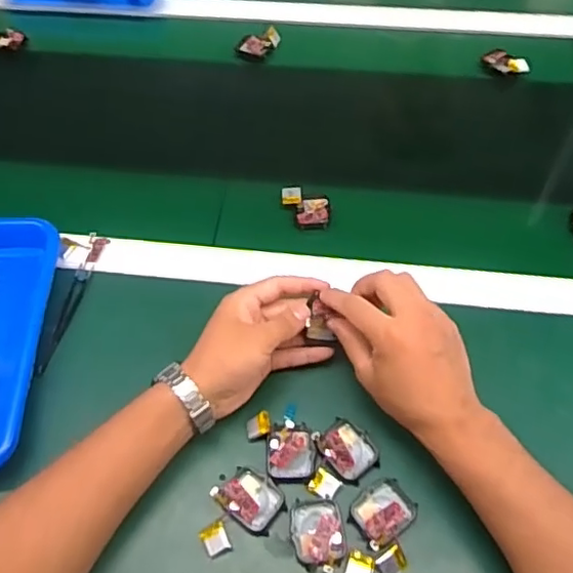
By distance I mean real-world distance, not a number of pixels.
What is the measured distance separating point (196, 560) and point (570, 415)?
319mm

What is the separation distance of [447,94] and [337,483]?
86.7 centimetres

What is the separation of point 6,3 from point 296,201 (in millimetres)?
539

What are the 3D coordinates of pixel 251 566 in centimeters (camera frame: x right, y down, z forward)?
(-2.5, 20.1, 44.3)

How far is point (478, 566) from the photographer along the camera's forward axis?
0.439 m

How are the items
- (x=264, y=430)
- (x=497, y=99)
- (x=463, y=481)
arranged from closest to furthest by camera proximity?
(x=463, y=481)
(x=264, y=430)
(x=497, y=99)

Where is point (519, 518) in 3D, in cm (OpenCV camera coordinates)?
(15.0, 15.0, 40.2)

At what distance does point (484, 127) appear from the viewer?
1103 millimetres

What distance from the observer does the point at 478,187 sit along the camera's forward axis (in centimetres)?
115.1

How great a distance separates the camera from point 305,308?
0.502m

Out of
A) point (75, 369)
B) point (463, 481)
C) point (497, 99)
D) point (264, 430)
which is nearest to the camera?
point (463, 481)

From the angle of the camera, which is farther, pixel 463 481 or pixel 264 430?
pixel 264 430

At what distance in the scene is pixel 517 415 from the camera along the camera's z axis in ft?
1.664

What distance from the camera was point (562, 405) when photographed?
1.685 feet

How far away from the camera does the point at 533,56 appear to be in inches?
35.96

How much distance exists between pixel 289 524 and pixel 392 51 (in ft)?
3.060

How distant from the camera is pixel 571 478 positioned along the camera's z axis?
0.482 m

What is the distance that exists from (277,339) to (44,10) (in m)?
0.639

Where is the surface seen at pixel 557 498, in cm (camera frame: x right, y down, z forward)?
(17.6, 13.8, 40.6)

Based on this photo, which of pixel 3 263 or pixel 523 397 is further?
pixel 3 263

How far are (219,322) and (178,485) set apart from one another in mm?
129

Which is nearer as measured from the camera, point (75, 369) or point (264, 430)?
point (264, 430)

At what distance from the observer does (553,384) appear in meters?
0.521
